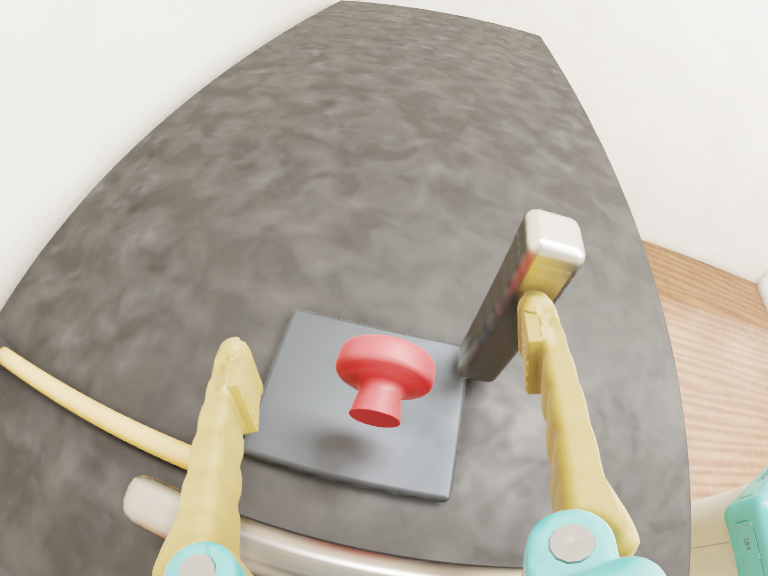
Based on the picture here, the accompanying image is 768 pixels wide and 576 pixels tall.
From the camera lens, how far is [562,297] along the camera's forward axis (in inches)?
12.21

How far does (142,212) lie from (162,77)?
0.270m

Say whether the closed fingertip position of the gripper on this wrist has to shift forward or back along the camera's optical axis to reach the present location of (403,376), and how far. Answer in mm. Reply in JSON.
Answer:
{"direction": "back", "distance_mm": 24}

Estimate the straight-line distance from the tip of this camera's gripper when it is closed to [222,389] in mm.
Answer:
75

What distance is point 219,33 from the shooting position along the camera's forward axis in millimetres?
529

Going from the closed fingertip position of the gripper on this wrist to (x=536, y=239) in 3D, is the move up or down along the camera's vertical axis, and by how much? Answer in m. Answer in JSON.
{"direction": "up", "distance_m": 0.047}

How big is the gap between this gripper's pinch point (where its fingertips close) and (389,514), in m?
0.111

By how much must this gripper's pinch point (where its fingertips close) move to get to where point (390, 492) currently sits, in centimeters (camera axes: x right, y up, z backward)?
(0.4, -9.3, -2.6)

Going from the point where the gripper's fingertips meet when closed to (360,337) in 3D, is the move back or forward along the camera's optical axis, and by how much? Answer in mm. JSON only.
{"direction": "back", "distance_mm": 20}

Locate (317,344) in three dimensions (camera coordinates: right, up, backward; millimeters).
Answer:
(-45, -38, -252)

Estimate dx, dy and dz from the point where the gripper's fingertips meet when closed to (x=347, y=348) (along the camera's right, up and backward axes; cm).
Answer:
(-1.5, 0.2, 1.9)

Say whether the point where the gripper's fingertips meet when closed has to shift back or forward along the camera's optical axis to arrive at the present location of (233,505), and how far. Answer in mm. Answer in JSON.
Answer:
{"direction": "back", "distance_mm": 78}

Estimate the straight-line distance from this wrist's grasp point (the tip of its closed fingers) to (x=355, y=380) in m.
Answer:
0.023

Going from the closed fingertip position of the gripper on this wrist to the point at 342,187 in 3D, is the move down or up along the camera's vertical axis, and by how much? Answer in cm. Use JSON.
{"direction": "up", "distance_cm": 12.8}

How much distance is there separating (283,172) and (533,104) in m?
0.444

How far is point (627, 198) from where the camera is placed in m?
1.613

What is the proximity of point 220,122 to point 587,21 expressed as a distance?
140.2 cm

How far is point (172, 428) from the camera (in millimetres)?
215

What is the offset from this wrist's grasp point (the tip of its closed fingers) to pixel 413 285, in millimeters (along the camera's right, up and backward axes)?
(24, 29, -129)

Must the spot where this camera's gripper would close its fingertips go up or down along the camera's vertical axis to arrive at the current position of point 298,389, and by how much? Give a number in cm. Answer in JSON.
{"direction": "down", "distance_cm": 3.7}
